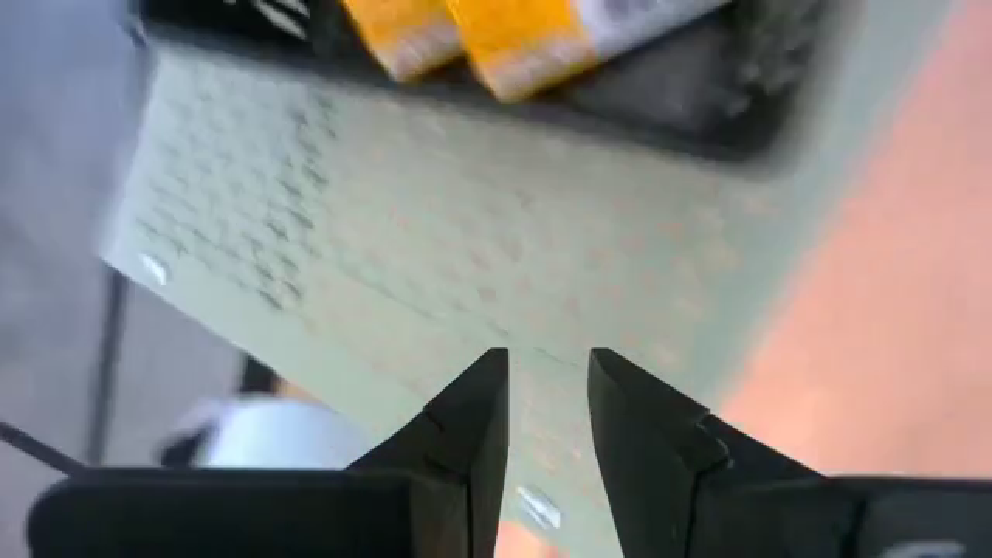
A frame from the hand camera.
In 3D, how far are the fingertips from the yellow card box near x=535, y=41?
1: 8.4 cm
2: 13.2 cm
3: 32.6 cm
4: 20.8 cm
1
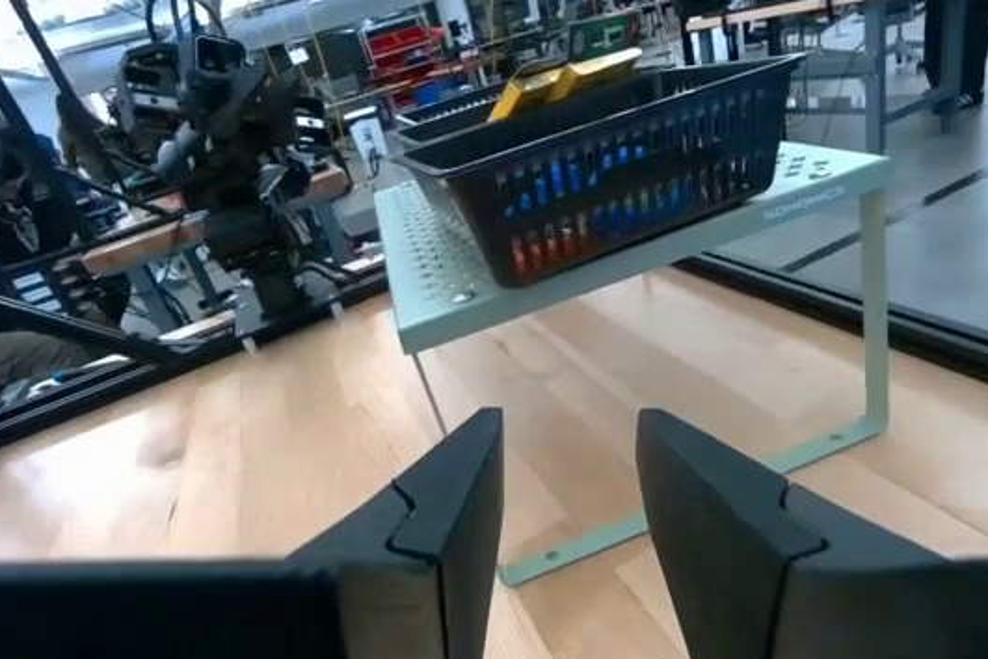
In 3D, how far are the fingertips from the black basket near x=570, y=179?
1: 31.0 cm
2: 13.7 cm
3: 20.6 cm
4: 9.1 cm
2
